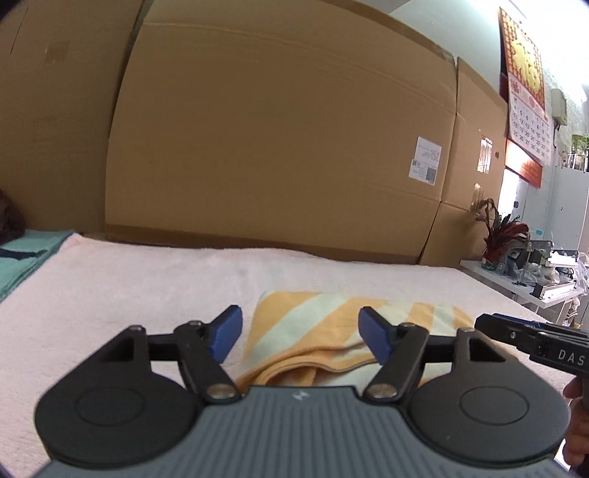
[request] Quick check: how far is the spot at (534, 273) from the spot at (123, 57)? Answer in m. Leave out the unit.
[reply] 1.048
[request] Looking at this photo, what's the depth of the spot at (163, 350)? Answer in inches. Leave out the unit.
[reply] 3.3
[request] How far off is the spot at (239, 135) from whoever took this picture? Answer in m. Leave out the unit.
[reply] 0.412
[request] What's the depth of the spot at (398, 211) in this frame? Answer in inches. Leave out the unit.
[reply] 21.4
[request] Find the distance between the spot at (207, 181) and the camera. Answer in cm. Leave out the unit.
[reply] 42.4
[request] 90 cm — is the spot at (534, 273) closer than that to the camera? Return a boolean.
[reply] True
